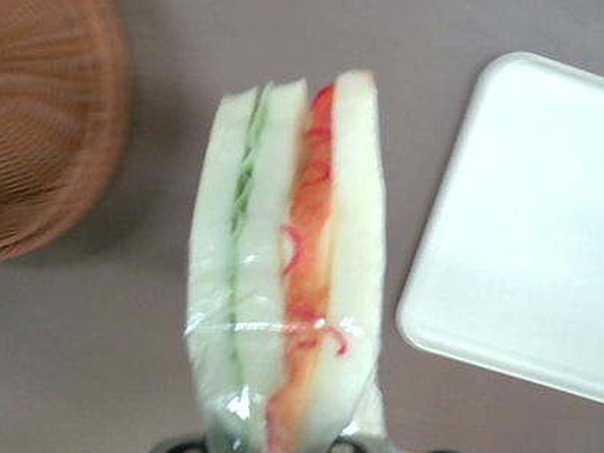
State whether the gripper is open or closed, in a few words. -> Closed around a wrapped item.
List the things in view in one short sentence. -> A plastic-wrapped sandwich, a brown woven basket, a white tray and the tips of a gripper are on or above a grey-brown surface.
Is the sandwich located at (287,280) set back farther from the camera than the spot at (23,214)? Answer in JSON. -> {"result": false}
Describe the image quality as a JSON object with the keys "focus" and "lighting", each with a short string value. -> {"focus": "slightly blurry", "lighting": "bright enough to see clearly, with glare on the plastic wrap"}
